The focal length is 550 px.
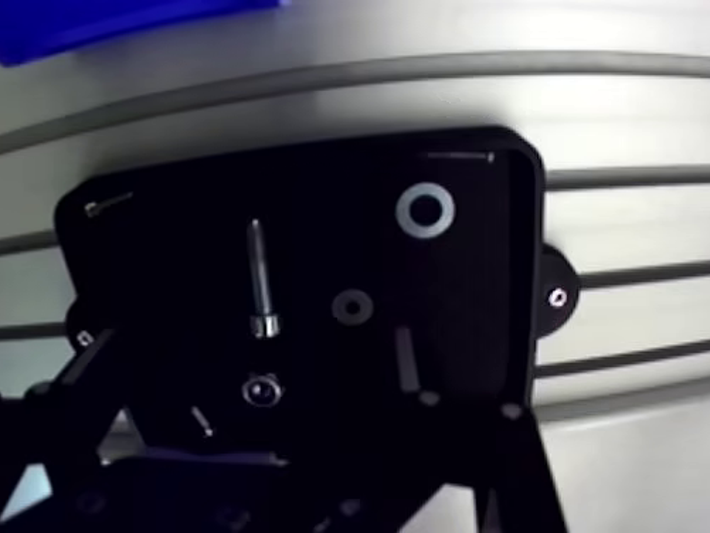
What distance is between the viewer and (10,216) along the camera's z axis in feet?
0.730

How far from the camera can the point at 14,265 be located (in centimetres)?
23.5

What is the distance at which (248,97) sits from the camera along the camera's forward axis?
20.5 cm

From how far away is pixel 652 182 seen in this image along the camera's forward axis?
217 mm

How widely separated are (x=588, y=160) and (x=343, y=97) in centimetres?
10.5

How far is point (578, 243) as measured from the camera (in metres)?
0.228

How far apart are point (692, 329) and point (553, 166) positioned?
12.9 centimetres

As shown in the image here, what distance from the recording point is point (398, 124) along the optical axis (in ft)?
0.678

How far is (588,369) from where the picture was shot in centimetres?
26.2

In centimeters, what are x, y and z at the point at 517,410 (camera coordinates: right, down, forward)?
(3.8, 3.3, 11.9)

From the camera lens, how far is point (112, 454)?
277 millimetres

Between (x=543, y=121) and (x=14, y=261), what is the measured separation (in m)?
0.254

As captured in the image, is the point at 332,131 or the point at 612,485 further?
the point at 612,485

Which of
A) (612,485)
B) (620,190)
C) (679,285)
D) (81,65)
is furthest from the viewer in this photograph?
(612,485)

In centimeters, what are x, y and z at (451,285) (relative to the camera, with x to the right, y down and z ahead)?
(4.1, 0.8, 23.1)

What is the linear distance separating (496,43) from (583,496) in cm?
26.2

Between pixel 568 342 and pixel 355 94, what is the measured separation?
0.156 metres

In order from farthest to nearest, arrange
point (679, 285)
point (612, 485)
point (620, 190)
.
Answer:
point (612, 485) → point (679, 285) → point (620, 190)

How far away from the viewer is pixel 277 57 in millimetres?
194

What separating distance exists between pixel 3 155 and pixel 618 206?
11.05 inches

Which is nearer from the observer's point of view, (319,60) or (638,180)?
(319,60)

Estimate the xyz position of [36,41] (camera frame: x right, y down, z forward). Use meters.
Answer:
(-0.112, -0.080, 0.156)
